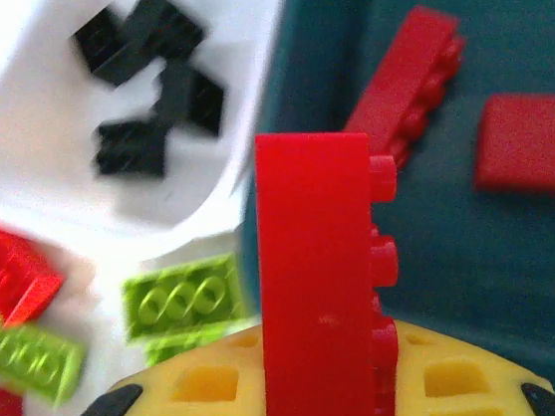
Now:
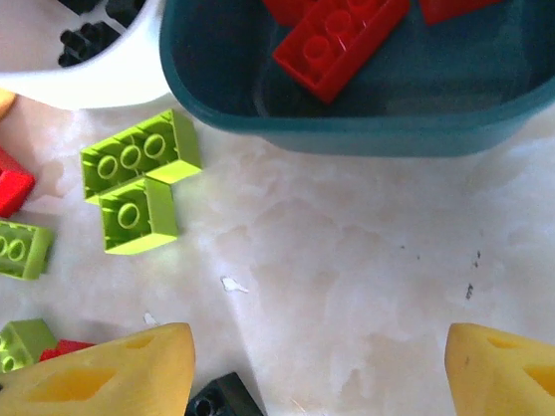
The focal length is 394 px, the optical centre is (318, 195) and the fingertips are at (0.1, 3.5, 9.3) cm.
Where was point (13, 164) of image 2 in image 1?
[40, 265]
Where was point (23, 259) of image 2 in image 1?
[55, 379]
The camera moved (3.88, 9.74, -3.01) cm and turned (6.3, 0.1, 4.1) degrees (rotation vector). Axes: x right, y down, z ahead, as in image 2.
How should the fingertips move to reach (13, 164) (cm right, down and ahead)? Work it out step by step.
In image 1: (40, 265)
Lens distortion: small
Corrected for the turn = (40, 265) rotated by (-6.3, -0.1, -4.1) degrees = (38, 331)
Shift in y = 331 - 164 = 167 px
Pixels from centre = 331 - 195 = 136 px
Depth = (focal length × move down - pixels from centre × move ahead) / shift = (394 × 9.74 - 136 × (-3.01)) / 167 = (3837.56 - (-409.36)) / 167 = 4246.92 / 167 = 25.4 cm
Right of the camera ≈ -20.0 cm
Down from the camera ≈ -2.0 cm
Offset = (right, down, depth) - fingertips = (-20.0, -2.0, 25.4) - (0.1, 3.5, 9.3) = (-20.1, -5.5, 16.1) cm
Between the fingers? no
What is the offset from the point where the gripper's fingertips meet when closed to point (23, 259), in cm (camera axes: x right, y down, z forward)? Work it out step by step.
In image 1: (55, 379)
Lens distortion: small
Corrected for the turn = (55, 379) rotated by (-6.3, -0.1, -4.1) degrees = (54, 455)
Shift in y = 455 - 259 = 196 px
Pixels from centre = 455 - 195 = 260 px
Depth = (focal length × move down - pixels from centre × move ahead) / shift = (394 × 9.74 - 260 × (-3.01)) / 196 = (3837.56 - (-782.6)) / 196 = 4620.16 / 196 = 23.6 cm
Right of the camera ≈ -17.9 cm
Down from the camera ≈ 3.9 cm
Offset = (right, down, depth) - fingertips = (-17.9, 3.9, 23.6) - (0.1, 3.5, 9.3) = (-18.0, 0.4, 14.3) cm
Between the fingers? no
